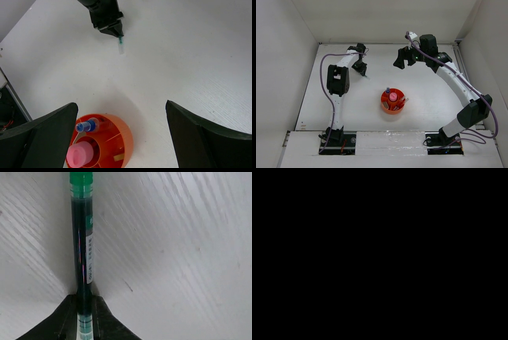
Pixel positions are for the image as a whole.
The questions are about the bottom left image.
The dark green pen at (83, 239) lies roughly 4.9 cm from the fingertips.
